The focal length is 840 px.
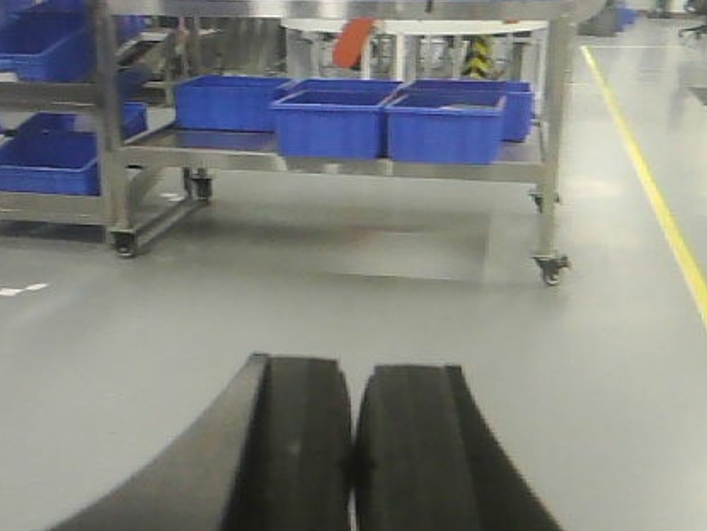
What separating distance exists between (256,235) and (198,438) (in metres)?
2.89

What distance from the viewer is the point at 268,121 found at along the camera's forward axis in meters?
2.90

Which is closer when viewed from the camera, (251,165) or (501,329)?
(501,329)

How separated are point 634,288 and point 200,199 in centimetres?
163.9

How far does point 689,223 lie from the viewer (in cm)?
304.1

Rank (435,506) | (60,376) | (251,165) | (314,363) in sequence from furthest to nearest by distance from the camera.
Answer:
1. (251,165)
2. (60,376)
3. (314,363)
4. (435,506)

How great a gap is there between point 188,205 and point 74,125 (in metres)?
0.53

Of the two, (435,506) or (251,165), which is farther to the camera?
(251,165)

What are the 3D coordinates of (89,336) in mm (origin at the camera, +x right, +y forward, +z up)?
(-713, 2277, -190)

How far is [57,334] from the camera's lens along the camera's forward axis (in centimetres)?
227.7

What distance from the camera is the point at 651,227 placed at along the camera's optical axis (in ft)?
9.86

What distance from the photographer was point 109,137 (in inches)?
105.79

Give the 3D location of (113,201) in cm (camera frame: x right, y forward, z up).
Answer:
(-79.0, 274.5, 21.0)

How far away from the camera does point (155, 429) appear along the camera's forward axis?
6.133 feet

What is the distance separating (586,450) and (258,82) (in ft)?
5.87

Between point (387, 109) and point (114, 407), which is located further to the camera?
point (387, 109)

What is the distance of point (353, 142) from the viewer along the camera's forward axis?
2.48 meters

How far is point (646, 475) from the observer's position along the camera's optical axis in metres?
1.72

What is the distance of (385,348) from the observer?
86.67 inches

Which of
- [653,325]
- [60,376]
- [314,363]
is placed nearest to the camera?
[314,363]

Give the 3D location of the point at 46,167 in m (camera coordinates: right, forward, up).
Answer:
(-1.138, 3.094, 0.364)

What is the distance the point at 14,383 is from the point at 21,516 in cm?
51.2

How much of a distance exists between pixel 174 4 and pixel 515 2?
1.03 metres
